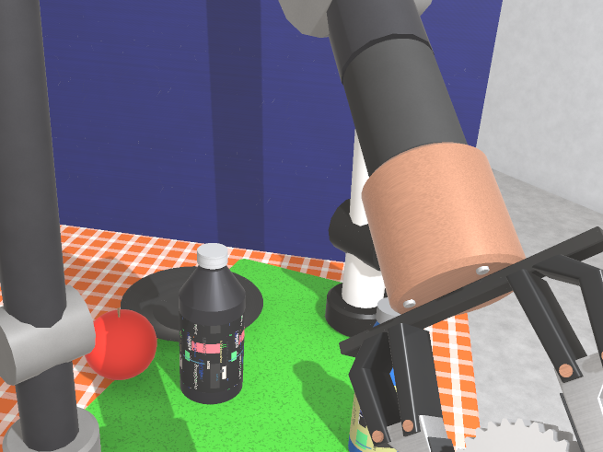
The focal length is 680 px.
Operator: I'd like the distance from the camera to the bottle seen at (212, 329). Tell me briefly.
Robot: Around 65.9 cm.
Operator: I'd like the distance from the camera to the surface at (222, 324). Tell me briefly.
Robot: Around 66.0 cm.
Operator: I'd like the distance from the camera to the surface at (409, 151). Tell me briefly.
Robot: Around 28.2 cm.
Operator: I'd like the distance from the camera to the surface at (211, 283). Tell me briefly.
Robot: Around 65.4 cm.
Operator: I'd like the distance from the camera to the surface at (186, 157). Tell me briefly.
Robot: Around 120.1 cm.
